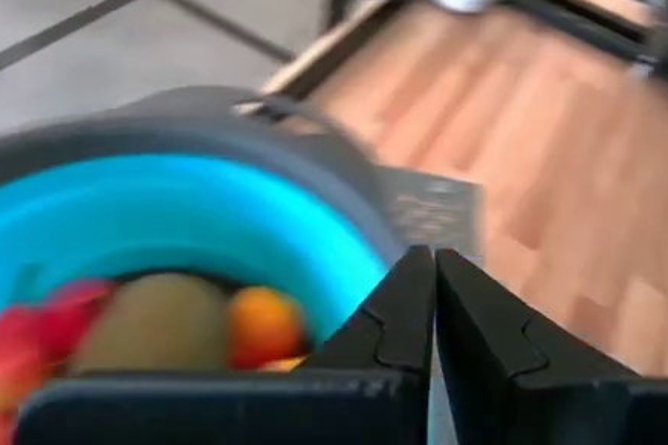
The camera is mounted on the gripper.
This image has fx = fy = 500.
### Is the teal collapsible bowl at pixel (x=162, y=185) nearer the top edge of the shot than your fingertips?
yes

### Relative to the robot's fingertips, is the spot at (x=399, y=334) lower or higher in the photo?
lower

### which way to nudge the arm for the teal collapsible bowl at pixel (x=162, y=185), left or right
left

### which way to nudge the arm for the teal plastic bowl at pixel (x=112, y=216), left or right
left

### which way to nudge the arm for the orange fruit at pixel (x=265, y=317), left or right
left

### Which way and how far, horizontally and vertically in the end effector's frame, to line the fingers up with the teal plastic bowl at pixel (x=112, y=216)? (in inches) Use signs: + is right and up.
-4.8, -0.8

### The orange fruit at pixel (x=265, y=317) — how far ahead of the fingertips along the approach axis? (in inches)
2.8

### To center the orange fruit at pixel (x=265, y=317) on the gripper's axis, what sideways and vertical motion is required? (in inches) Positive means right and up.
-2.3, -2.3

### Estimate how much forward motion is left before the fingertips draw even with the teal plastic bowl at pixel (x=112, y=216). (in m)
0.085

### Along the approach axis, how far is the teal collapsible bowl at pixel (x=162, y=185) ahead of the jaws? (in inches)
3.6

